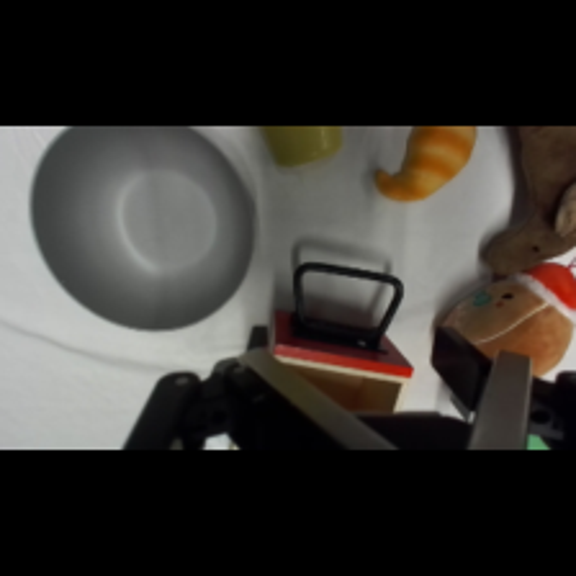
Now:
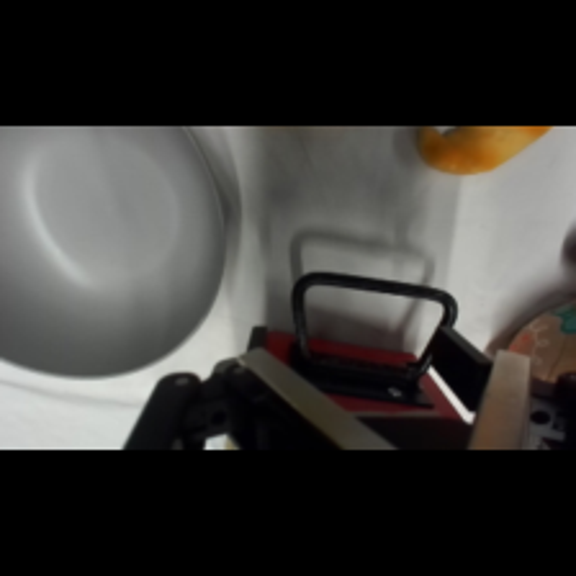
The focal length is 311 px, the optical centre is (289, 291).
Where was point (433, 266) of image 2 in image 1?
[391, 264]
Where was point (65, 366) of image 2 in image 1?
[137, 326]
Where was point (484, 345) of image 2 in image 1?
[430, 322]
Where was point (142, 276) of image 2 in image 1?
[187, 268]
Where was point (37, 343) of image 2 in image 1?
[118, 310]
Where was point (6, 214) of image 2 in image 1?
[101, 223]
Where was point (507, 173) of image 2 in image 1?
[435, 201]
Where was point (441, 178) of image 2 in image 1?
[392, 204]
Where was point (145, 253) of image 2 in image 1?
[190, 252]
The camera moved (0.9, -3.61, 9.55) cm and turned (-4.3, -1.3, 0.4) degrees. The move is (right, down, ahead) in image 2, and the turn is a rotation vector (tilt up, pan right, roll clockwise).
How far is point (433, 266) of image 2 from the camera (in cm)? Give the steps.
Same point in image 1: (391, 264)
Lens distortion: small
With the camera's turn undone = (391, 264) rotated by (4.3, 1.3, -0.4) degrees = (400, 239)
Parallax in x = 400 - 433 = -33 px
Pixels from centre = 400 - 289 = 111 px
Depth = (focal length * move right - pixels from centre * move ahead) / parallax = (311 * 0.9 - 111 * 9.55) / (-33) = (279.9 - 1060.05) / (-33) = -780.15 / (-33) = 23.6 cm
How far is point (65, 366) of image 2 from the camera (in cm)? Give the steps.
Same point in image 1: (137, 326)
Lens distortion: small
With the camera's turn undone = (137, 326) rotated by (4.3, 1.3, -0.4) degrees = (147, 303)
Parallax in x = 147 - 65 = 82 px
Pixels from centre = 147 - 289 = -142 px
Depth = (focal length * move right - pixels from centre * move ahead) / parallax = (311 * 0.9 - (-142) * 9.55) / 82 = (279.9 - (-1356.1)) / 82 = 1636 / 82 = 20.0 cm
